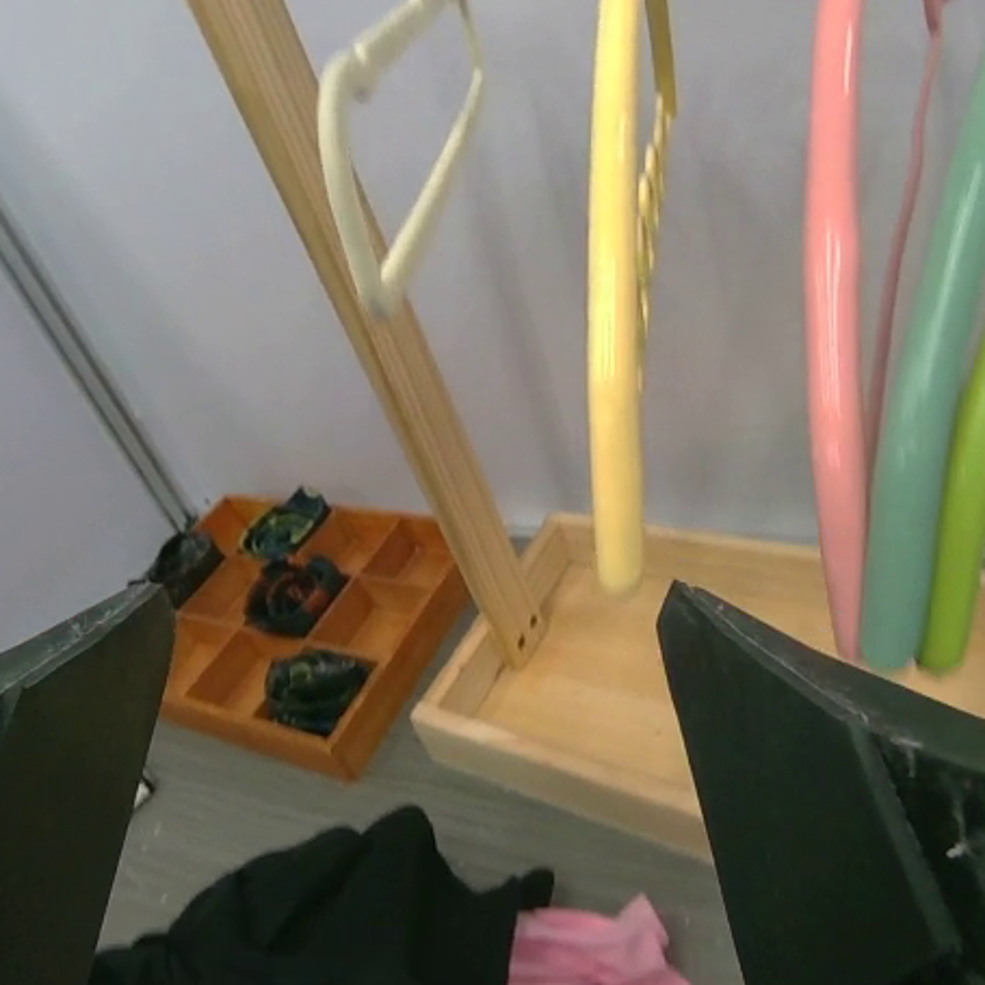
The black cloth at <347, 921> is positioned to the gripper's left.
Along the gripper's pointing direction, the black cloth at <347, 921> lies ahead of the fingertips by 2.6 centimetres.
